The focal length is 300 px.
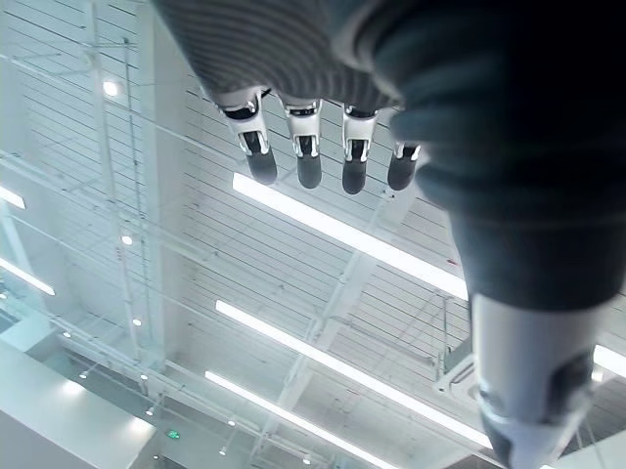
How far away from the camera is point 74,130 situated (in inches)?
75.79

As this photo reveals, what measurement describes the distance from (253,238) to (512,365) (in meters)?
2.065

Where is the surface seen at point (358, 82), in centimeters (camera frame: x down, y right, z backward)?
(-4.2, 1.0, -7.4)

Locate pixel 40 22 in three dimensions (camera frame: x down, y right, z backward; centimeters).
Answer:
(-124.9, -150.5, -161.0)

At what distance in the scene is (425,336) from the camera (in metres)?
2.143

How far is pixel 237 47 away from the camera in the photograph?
7.2 cm

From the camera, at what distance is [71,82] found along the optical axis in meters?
1.753

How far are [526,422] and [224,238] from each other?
2.181 metres

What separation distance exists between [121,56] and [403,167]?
6.756 ft

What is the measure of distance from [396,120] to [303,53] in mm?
26

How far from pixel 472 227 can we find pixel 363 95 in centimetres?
4.2

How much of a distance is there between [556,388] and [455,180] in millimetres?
64

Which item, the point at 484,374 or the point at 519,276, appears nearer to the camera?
the point at 519,276

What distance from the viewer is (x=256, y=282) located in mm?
2296

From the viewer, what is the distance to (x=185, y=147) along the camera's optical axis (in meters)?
1.820

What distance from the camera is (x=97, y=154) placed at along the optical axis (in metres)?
1.982

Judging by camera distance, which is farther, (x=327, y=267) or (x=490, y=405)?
(x=327, y=267)

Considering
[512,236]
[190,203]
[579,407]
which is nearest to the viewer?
[512,236]

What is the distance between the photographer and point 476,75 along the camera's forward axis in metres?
0.049

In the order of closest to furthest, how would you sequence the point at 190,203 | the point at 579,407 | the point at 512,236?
the point at 512,236 → the point at 579,407 → the point at 190,203

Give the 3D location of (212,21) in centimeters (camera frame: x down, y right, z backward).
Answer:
(-5.2, -2.4, -6.8)

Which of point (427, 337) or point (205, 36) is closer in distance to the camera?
point (205, 36)

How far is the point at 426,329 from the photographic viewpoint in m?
2.108
